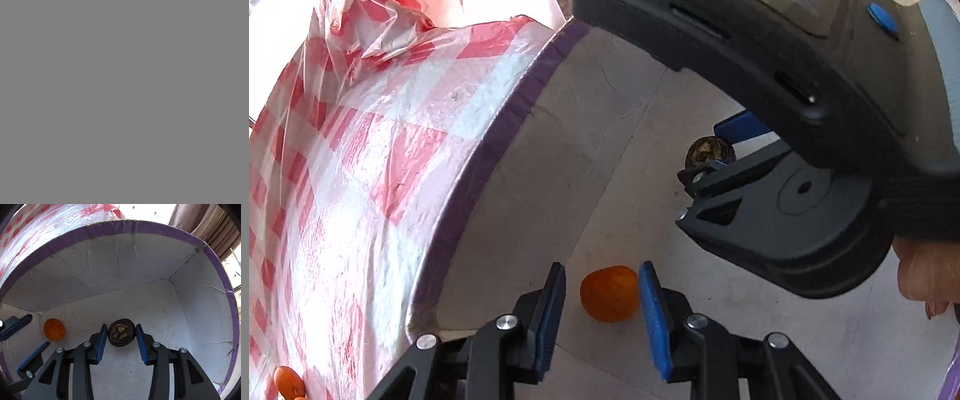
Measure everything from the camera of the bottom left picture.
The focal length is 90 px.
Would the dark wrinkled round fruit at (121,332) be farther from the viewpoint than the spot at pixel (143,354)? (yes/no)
yes
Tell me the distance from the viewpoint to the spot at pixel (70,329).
That's 13.5 centimetres.
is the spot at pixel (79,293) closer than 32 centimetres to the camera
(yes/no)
yes
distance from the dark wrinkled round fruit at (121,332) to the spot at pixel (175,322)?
They're about 10.9 centimetres apart.
